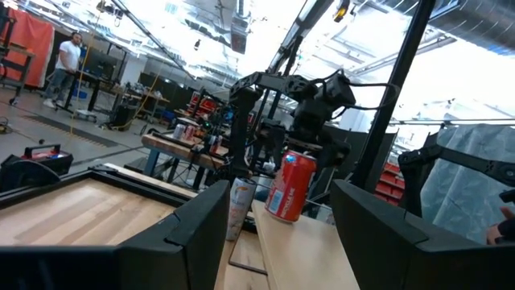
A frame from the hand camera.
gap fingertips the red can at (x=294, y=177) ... 348 mm
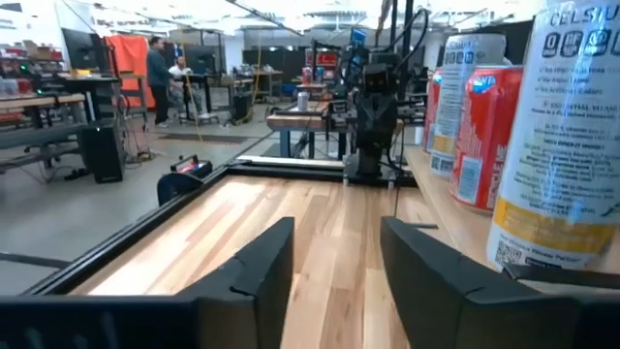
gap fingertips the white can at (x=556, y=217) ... 125 mm
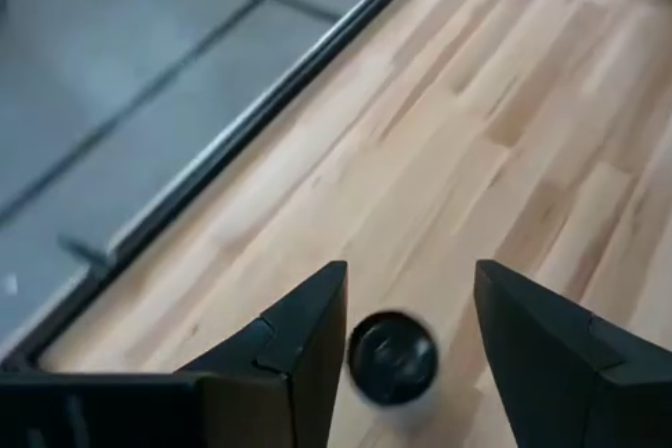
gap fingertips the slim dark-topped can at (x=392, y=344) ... 164 mm
